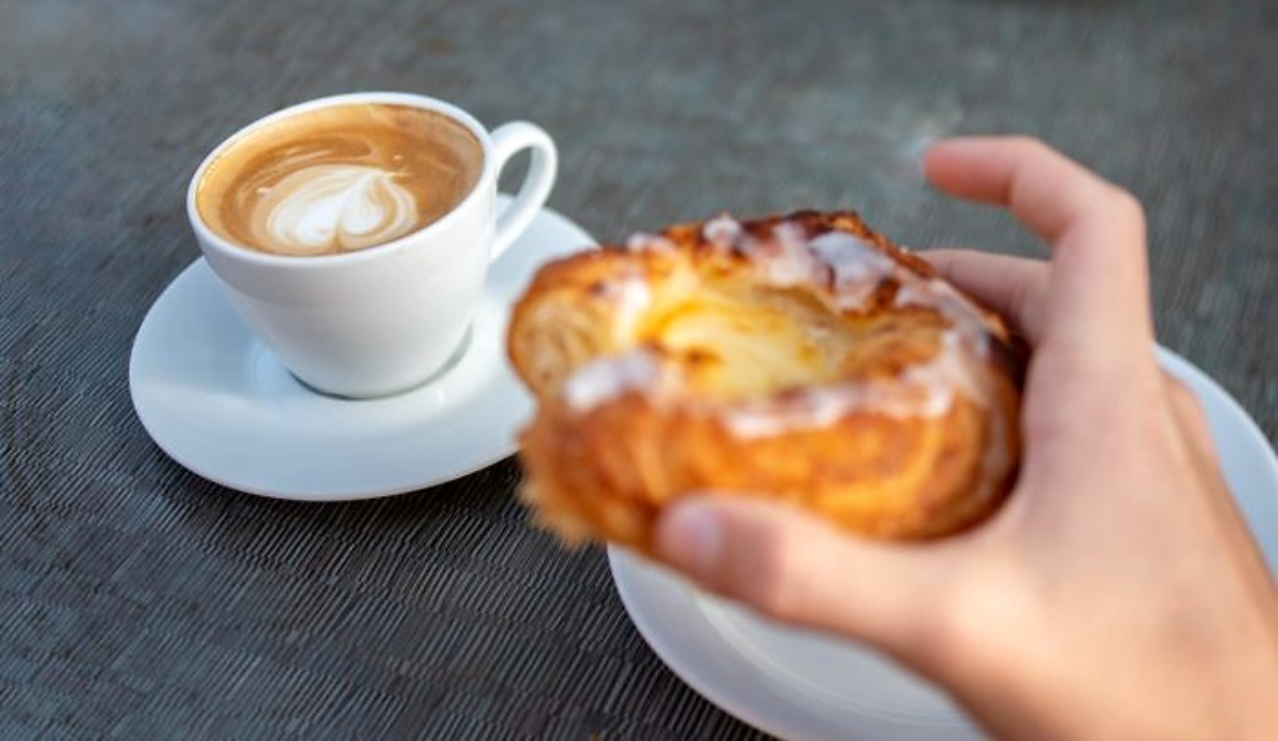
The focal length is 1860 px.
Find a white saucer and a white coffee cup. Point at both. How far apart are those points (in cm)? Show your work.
White saucer: pixel (316, 429), depth ~ 56.3 cm
White coffee cup: pixel (387, 280), depth ~ 55.2 cm
Offset in the image plane ~ 5.0 cm
Depth offset = 56.3 - 55.2 = 1.1 cm
Distance = sqrt(offset in the image plane**2 + depth offset**2) = sqrt(5.0**2 + 1.1**2) = 5.1 cm
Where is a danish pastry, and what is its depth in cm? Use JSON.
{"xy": [764, 380], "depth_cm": 42.9}
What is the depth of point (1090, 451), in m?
0.411
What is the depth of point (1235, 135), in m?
0.706
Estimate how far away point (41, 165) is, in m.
0.704
